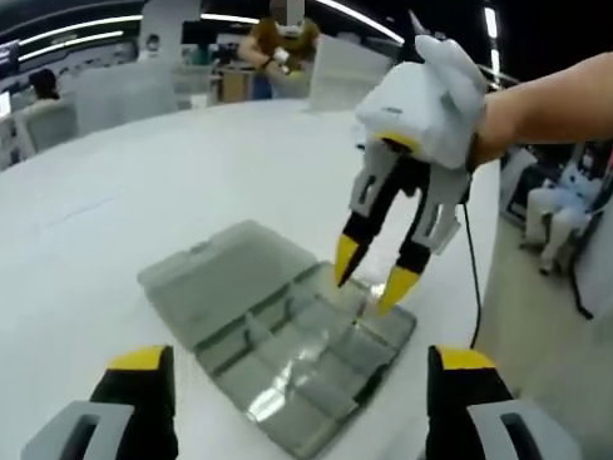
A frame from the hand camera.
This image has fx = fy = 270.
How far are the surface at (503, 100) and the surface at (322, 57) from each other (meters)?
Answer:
Around 1.071 m
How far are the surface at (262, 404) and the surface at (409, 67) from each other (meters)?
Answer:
Around 0.270 m
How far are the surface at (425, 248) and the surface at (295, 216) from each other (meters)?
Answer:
Around 0.260 m
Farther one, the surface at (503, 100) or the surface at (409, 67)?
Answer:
The surface at (503, 100)
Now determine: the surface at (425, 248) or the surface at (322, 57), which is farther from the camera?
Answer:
The surface at (322, 57)
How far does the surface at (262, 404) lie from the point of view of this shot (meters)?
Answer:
Around 0.188 m
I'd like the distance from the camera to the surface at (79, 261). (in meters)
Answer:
Around 0.265 m
